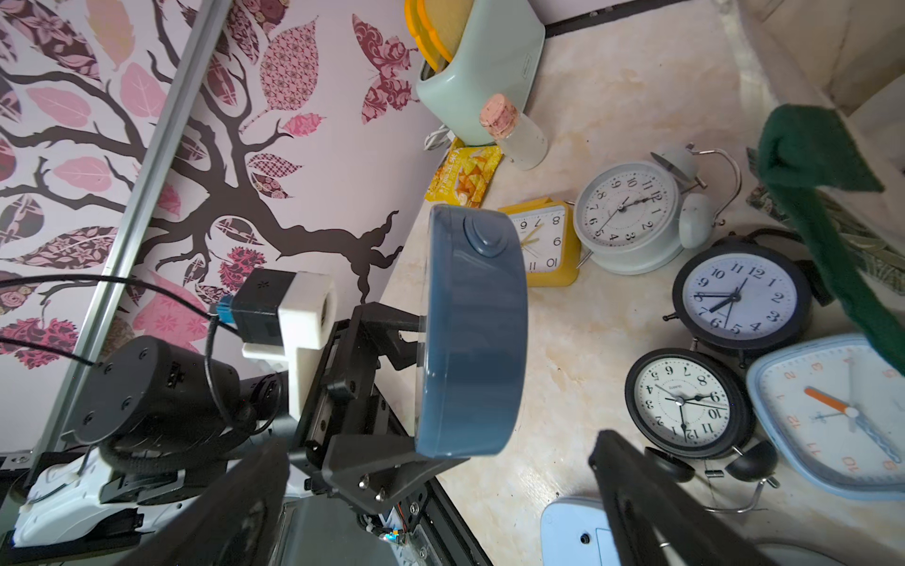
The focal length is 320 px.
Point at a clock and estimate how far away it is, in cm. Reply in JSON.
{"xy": [542, 217], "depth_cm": 44.6}
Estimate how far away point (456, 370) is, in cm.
12.5
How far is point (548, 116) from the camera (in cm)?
52.9
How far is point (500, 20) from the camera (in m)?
0.49
